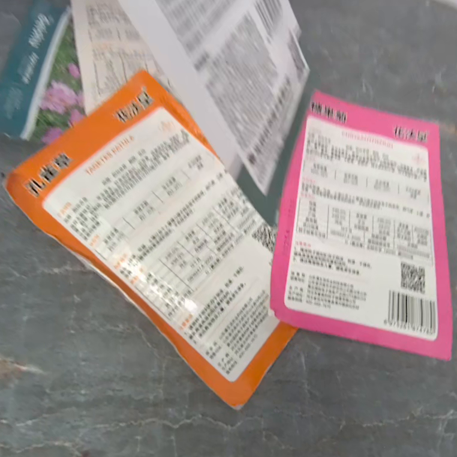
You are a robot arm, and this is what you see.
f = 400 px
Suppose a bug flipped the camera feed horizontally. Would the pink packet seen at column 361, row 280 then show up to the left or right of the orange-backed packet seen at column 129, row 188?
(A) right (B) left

B

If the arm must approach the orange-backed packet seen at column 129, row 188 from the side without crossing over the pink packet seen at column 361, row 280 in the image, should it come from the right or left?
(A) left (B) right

A

